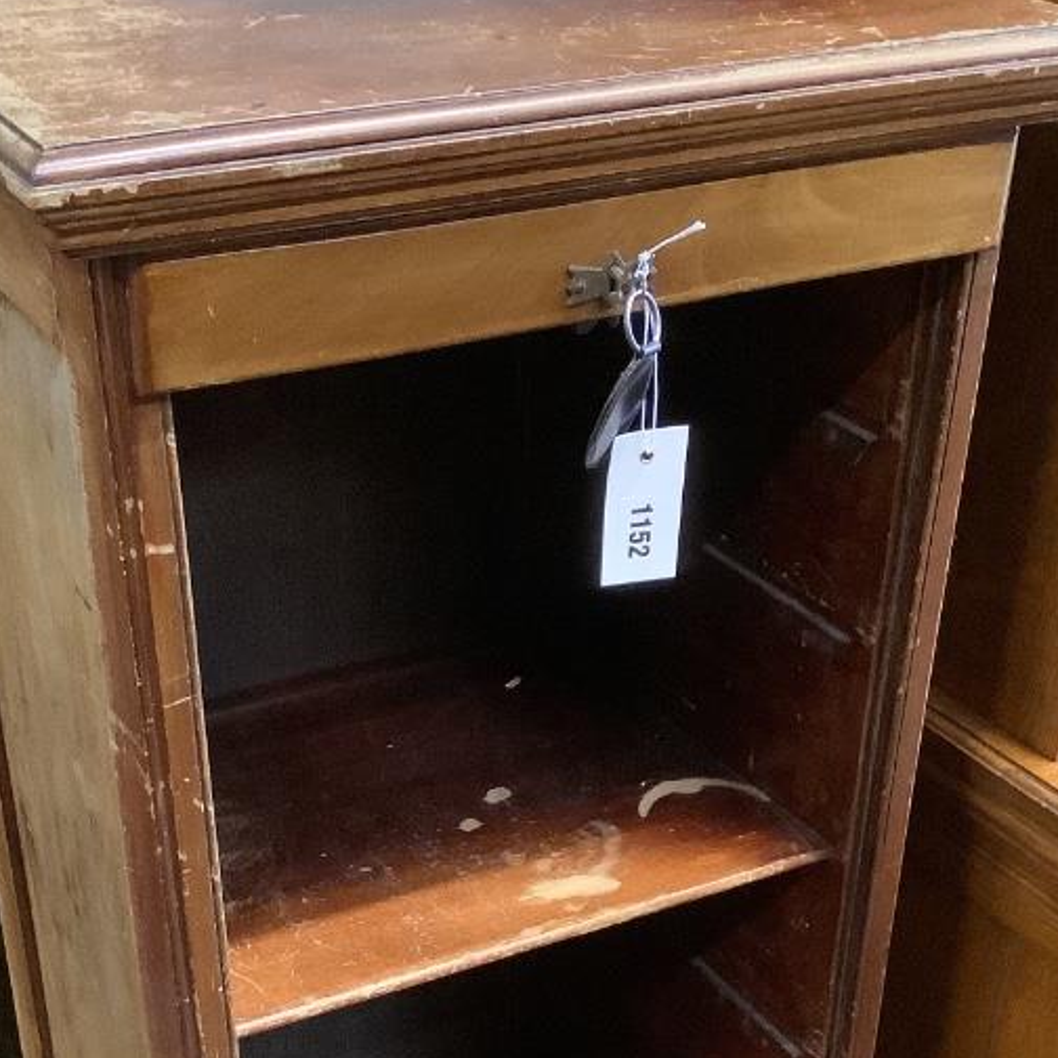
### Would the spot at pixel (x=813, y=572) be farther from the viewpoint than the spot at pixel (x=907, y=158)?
yes

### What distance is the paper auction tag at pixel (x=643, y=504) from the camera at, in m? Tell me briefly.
Estimated at 1.29 meters.

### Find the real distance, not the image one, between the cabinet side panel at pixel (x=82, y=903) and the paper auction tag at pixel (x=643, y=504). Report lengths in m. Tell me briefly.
Close to 0.35 meters.

